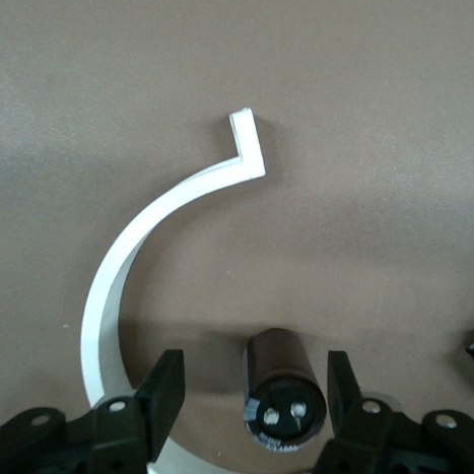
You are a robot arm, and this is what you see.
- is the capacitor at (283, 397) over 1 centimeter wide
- yes
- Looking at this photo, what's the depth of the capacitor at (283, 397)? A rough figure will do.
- 5 inches
